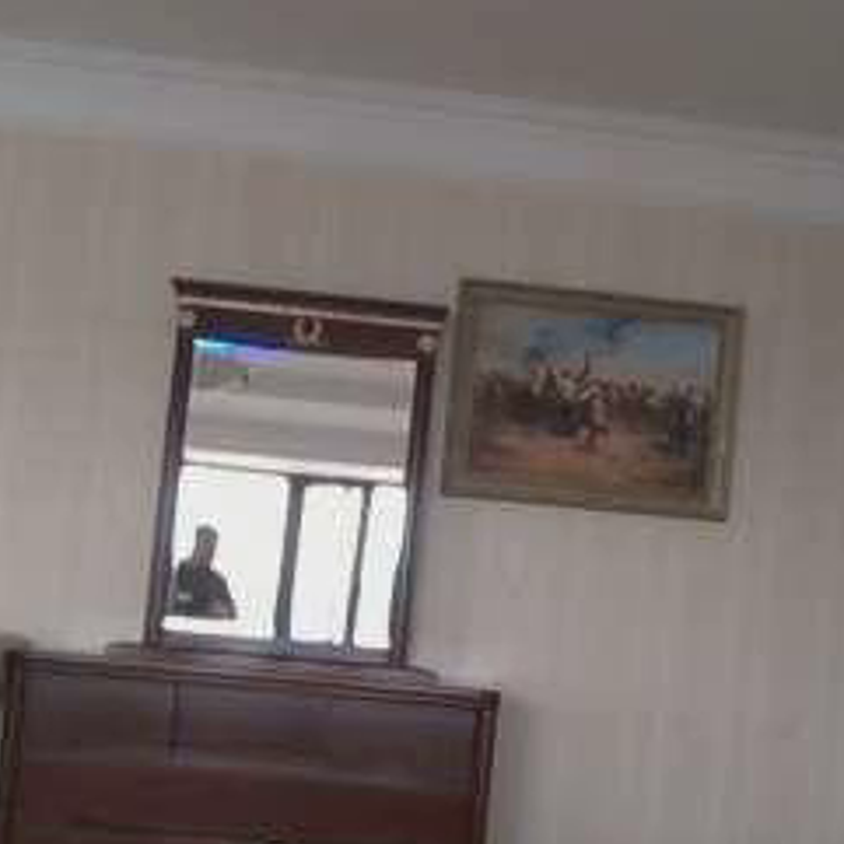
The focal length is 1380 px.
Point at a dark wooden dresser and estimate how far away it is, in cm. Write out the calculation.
Pixel: (152, 761)
Opposite edges: (2, 785), (489, 789)
Apparent size = √((489 − 2)² + (789 − 785)²) = 487 px
True size ≈ 113.6 cm
Distance from the camera = focal length × true size / apparent size = 1380 × 113.6 / 487 = 321.9 cm
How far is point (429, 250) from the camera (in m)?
3.849
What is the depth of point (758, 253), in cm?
393.3
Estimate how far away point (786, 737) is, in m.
3.868
